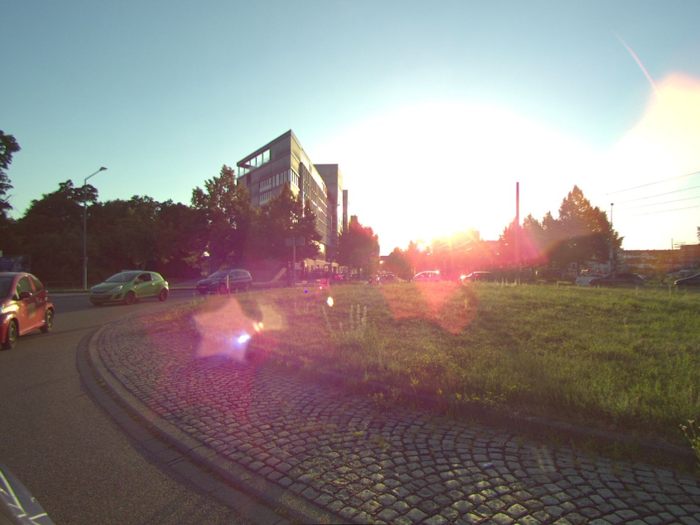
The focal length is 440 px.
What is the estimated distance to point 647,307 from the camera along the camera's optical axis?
11640mm

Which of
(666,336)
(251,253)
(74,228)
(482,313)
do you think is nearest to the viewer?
(666,336)

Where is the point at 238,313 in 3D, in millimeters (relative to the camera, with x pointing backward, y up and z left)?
(-12302, -1386, 3145)

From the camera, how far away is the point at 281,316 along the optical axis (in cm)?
1121

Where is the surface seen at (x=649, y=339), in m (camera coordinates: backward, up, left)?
(-6.96, -1.18, -4.76)

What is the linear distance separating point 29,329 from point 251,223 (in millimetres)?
38408

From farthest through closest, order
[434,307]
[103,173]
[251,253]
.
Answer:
[251,253], [103,173], [434,307]

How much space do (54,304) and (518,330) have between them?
10.9 meters

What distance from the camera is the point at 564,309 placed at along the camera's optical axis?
37.2 ft

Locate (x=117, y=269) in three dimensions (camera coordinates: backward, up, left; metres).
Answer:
(-72.81, -1.10, 38.75)

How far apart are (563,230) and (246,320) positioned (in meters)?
68.4

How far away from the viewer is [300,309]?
42.2ft

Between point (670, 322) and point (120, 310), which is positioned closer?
point (670, 322)

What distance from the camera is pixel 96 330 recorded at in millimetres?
10856

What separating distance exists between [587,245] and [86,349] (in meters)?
69.3

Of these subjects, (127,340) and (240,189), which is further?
(240,189)

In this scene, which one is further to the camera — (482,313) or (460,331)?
(482,313)

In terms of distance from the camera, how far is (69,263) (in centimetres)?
5017

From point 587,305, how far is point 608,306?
576 mm

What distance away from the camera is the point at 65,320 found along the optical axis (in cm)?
1346

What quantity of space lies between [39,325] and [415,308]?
362 inches

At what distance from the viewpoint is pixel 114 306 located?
60.9 feet

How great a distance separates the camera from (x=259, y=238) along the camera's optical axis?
4909 cm
